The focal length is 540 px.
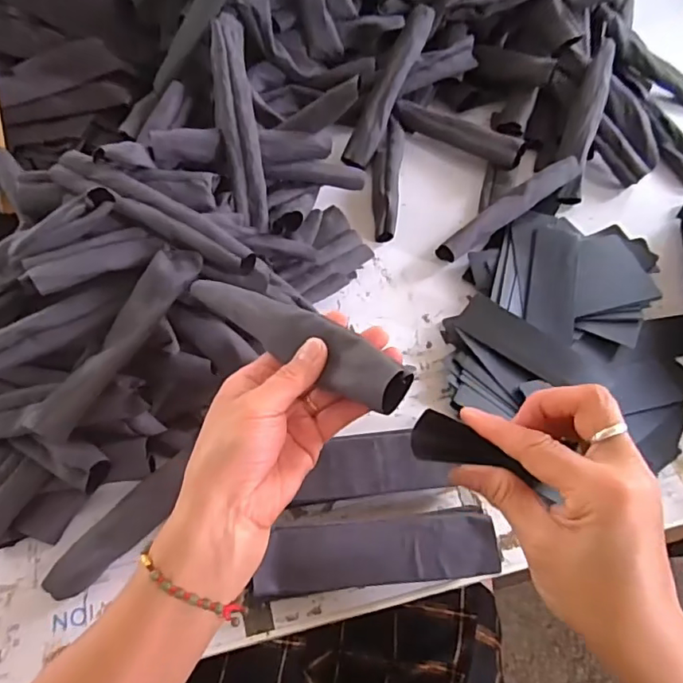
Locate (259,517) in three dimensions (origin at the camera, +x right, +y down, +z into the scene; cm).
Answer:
(-4.7, 10.2, 30.1)

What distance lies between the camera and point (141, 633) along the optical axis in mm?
283

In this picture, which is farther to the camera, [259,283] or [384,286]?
[384,286]

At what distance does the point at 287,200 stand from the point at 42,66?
1.063ft

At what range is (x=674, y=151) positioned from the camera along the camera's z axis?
68.8cm

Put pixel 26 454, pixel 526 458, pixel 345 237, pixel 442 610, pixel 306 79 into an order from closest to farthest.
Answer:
pixel 526 458, pixel 26 454, pixel 442 610, pixel 345 237, pixel 306 79

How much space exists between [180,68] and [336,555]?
0.566 m

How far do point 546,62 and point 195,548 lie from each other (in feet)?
2.095

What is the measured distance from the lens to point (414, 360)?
527mm

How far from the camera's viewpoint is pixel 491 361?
50.9 cm

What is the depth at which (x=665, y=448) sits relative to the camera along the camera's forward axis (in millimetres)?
487

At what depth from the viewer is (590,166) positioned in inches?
26.53

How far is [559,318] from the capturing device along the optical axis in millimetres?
533

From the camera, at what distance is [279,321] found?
1.175ft

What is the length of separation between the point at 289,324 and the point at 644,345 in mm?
371

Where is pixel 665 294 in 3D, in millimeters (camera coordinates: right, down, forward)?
(324, -44, 565)

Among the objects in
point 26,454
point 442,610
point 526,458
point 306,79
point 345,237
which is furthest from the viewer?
point 306,79

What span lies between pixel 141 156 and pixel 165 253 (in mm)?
107

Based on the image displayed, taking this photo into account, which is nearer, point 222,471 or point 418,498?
point 222,471

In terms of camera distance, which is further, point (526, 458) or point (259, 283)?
point (259, 283)

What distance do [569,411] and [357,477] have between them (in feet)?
0.627

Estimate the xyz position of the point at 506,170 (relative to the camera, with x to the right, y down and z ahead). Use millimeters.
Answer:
(187, -191, 645)

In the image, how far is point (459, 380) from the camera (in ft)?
1.639
